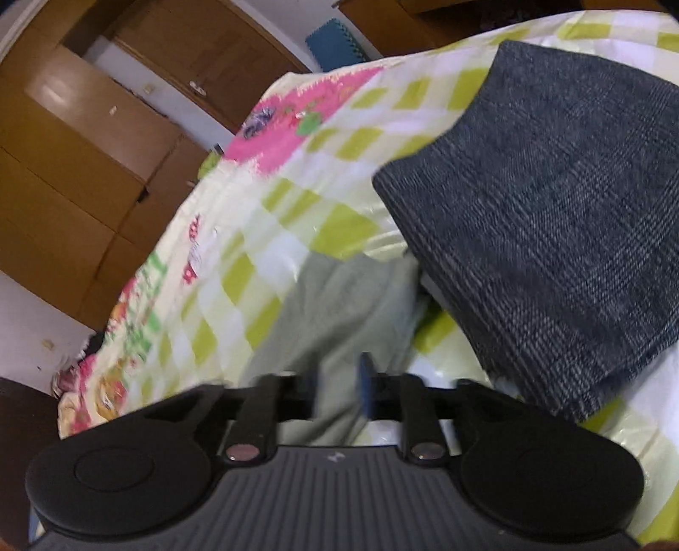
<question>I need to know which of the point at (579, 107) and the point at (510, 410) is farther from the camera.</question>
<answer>the point at (579, 107)</answer>
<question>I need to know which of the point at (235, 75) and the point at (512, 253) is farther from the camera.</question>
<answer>the point at (235, 75)</answer>
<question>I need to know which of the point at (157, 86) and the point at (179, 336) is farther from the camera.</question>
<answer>the point at (157, 86)</answer>
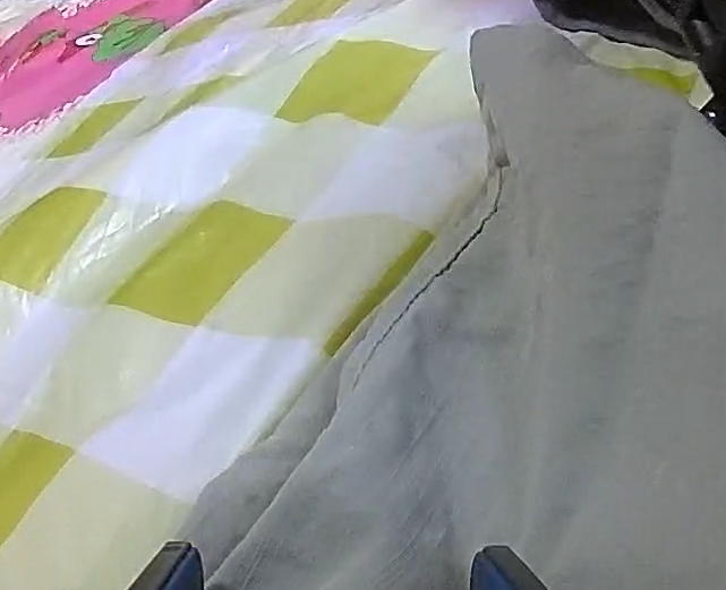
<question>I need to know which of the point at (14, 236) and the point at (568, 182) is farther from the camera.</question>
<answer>the point at (14, 236)</answer>
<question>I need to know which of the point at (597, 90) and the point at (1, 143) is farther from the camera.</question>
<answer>the point at (1, 143)</answer>
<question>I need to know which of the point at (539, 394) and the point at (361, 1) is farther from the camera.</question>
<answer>the point at (361, 1)</answer>
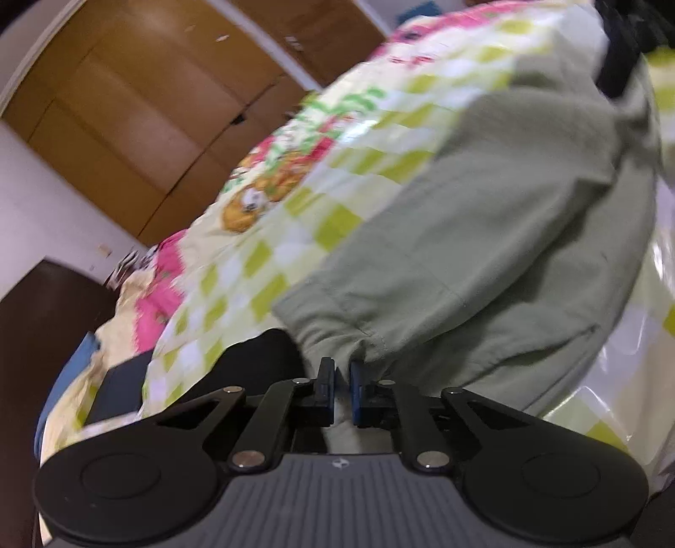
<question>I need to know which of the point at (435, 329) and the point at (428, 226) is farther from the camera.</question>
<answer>the point at (428, 226)</answer>
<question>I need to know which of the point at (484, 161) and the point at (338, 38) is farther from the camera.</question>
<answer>the point at (338, 38)</answer>
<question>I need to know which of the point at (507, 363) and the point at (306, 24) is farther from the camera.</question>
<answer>the point at (306, 24)</answer>
